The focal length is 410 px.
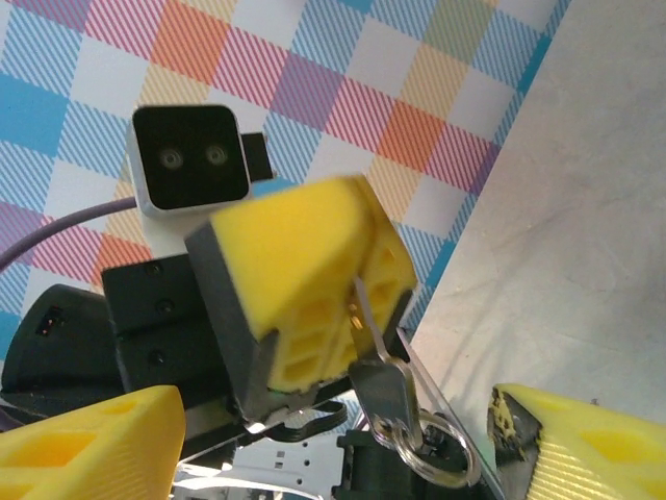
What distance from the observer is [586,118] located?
1.498 feet

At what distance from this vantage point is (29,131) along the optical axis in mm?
570

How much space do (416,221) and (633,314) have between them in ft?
1.23

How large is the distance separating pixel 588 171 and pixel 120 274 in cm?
46.3

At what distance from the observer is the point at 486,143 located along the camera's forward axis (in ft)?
2.16

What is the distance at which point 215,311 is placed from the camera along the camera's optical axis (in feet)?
0.37

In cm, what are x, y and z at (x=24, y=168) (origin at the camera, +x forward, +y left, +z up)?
(58.2, 43.7, 12.0)

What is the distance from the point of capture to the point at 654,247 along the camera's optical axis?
13.25 inches

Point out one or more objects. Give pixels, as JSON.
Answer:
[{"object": "key ring", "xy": [437, 458]}]

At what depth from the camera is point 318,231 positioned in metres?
0.09

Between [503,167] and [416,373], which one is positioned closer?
[503,167]

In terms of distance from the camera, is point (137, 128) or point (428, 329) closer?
point (137, 128)

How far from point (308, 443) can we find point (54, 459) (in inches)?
14.97

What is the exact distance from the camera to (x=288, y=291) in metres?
0.09

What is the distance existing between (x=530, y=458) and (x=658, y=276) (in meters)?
0.34

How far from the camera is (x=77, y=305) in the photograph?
0.643 feet

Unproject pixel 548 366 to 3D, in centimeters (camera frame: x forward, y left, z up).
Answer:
(39.8, -21.7, -11.2)

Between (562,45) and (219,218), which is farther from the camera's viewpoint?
(562,45)
